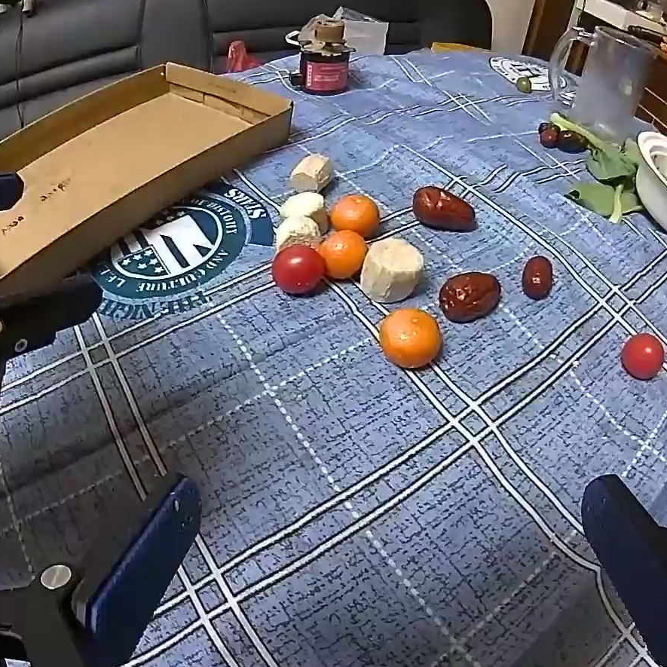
How wide must the gripper open to fit around the red tomato at pixel (299, 269)?
Options: 0.016 metres | 0.008 metres | 0.032 metres
0.032 metres
dist the red tomato at pixel (299, 269) to the cardboard box at pixel (140, 143)?
Options: 0.139 metres | 0.519 metres | 1.004 metres | 0.268 metres
0.268 metres
ok so the cardboard box and the red tomato at pixel (299, 269), which one is further away from the camera in this shot
Options: the red tomato | the cardboard box
the cardboard box
